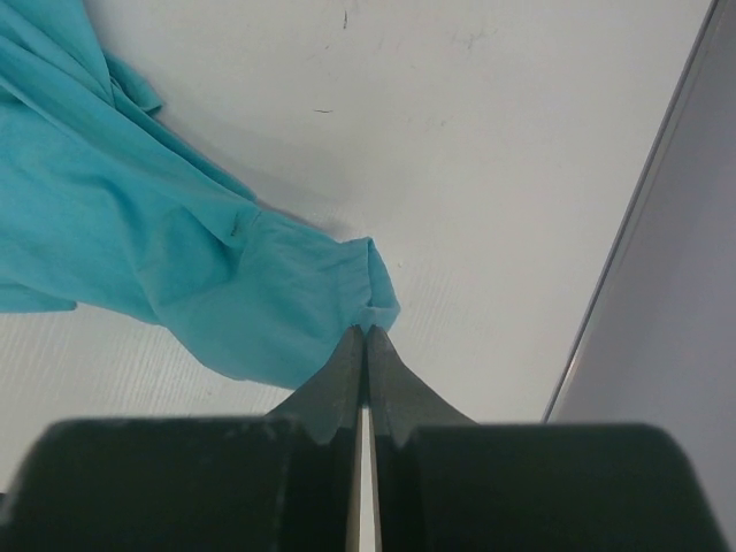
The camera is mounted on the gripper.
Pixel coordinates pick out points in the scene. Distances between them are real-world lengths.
d(pixel (21, 451), pixel (415, 208)):
352mm
pixel (21, 451) camera range:
326mm
pixel (45, 355) → pixel (15, 408) length:
45mm
nearest to cam (pixel (629, 143)|pixel (45, 355)):
pixel (45, 355)
lens-to-pixel (449, 282) distance:
381mm
